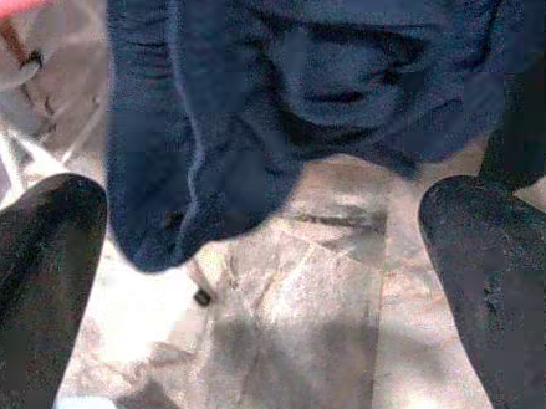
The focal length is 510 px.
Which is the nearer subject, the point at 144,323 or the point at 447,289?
the point at 447,289

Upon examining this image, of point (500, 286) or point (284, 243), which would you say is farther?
point (284, 243)

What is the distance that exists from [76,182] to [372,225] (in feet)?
3.069

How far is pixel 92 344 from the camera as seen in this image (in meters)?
0.962

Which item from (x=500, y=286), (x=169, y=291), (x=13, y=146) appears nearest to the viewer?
(x=500, y=286)

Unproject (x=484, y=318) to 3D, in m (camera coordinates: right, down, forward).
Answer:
(0.032, 0.017, 0.081)

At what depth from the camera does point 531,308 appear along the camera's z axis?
0.071m

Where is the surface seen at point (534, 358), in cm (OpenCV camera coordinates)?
(3.4, 2.0, 7.1)

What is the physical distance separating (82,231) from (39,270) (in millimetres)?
16

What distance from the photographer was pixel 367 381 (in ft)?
2.738

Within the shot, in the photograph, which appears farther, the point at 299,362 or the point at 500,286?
the point at 299,362

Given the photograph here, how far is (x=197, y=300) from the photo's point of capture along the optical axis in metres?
0.951

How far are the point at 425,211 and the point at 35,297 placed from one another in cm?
7.5

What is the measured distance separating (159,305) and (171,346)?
3.56 inches

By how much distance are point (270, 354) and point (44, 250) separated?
0.857 metres

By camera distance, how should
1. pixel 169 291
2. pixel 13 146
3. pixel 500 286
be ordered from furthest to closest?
pixel 169 291, pixel 13 146, pixel 500 286

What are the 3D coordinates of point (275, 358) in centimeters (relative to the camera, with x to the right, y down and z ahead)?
(0.2, 26.2, 88.0)

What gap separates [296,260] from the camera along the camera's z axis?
98.3cm

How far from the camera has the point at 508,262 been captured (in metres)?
0.076

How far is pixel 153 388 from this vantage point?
890mm

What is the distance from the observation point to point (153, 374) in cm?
90.5

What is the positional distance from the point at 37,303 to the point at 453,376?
847 mm

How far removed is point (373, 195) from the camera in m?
1.037
